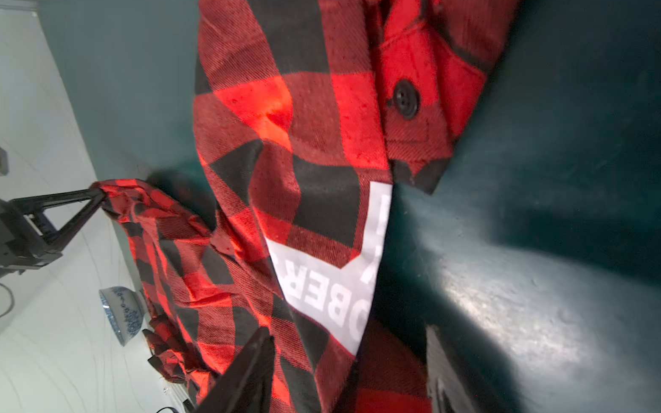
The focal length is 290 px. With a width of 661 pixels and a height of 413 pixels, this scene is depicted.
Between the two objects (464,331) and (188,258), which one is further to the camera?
(188,258)

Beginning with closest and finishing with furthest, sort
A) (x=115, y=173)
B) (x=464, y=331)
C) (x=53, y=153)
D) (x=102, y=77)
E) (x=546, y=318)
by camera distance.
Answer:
(x=546, y=318) < (x=464, y=331) < (x=102, y=77) < (x=115, y=173) < (x=53, y=153)

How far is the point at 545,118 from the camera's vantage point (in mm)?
83

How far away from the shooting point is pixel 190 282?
277 mm

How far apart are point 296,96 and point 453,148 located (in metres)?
0.070

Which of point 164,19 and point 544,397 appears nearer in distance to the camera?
point 544,397

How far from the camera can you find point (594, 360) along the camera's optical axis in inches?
3.80

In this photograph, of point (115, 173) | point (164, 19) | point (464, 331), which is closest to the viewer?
point (464, 331)

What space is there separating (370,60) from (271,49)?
50 mm

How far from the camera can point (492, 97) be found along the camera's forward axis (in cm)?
9.0

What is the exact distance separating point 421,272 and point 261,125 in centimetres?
10.9

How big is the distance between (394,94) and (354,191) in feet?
0.151

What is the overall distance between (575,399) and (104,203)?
18.67 inches

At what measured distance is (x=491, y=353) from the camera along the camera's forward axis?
12.2cm

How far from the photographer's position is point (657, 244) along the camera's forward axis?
0.076 metres

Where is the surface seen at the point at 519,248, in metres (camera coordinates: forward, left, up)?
(0.100, -0.067, -0.014)

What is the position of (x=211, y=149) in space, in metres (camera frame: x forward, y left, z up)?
(0.173, 0.072, 0.033)

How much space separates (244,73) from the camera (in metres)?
0.135

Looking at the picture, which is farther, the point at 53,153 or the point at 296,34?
the point at 53,153

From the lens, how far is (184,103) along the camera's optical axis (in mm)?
238

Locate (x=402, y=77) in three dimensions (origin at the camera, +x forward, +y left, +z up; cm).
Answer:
(9.2, -2.4, 4.1)

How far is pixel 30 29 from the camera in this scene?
0.508 meters

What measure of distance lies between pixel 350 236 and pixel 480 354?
0.236 ft
